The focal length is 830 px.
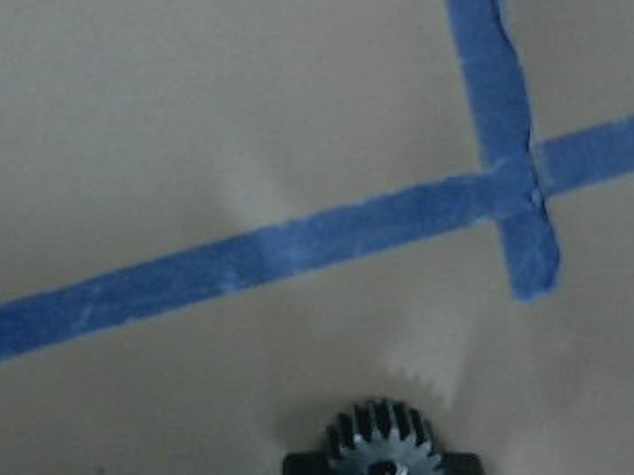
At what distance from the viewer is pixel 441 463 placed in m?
0.154

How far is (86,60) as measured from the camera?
5.23 inches

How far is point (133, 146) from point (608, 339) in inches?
3.64

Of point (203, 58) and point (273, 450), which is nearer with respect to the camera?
point (203, 58)

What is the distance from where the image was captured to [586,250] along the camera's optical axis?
0.488 feet

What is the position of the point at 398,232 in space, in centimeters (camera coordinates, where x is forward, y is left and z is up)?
(14.5, -1.4, 0.1)

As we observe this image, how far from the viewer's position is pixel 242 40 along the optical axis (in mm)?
133

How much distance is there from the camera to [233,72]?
13.5 cm

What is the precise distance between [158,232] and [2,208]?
0.086 ft

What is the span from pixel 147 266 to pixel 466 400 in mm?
64

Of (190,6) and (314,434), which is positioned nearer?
(190,6)

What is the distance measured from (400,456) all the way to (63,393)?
0.062 m

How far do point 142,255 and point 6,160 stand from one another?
0.027 m

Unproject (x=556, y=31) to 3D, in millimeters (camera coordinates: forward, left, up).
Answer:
(136, -39, 34)

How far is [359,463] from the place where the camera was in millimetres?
151

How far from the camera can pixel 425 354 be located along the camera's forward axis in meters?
0.153

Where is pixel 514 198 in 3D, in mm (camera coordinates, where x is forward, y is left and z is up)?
(145, -34, 7)

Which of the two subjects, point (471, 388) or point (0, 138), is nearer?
point (0, 138)

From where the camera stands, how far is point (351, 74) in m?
0.136

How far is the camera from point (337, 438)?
6.04 inches

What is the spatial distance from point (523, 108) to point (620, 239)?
3.1 cm
